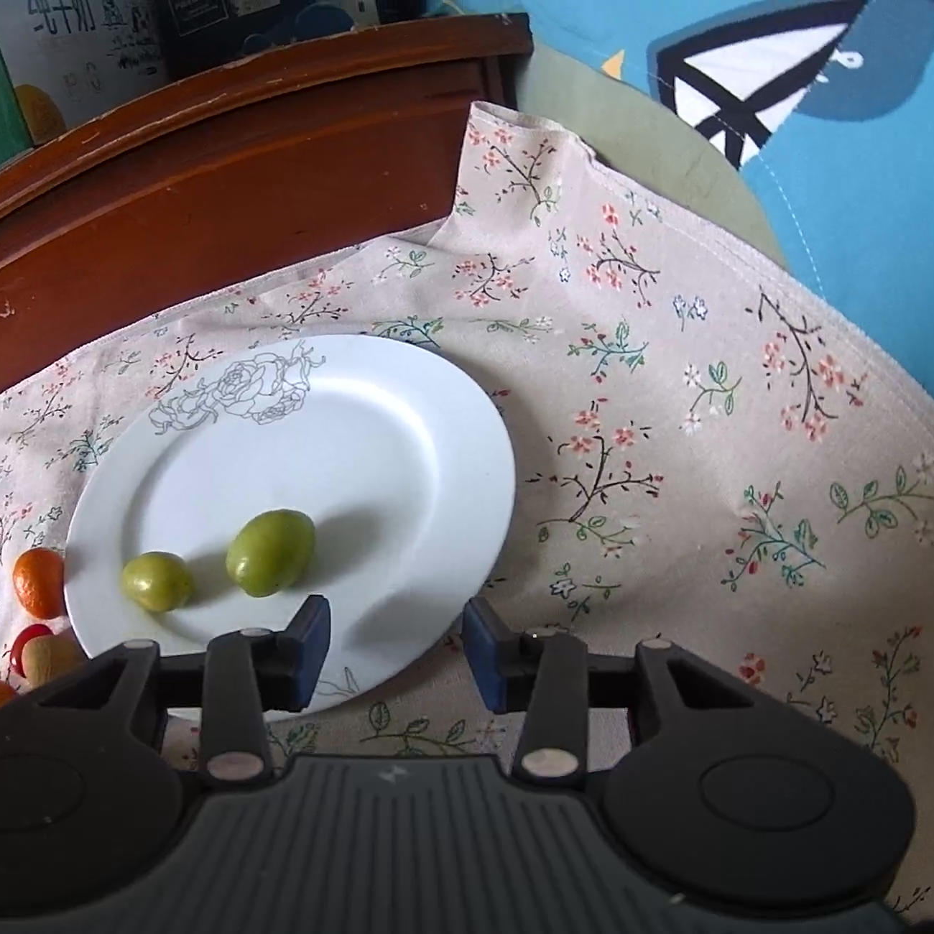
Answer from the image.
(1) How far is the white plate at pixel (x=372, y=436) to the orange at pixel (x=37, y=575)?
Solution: 16.9cm
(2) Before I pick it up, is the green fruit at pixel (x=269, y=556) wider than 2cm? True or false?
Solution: True
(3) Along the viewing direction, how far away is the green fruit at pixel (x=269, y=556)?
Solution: 18.2cm
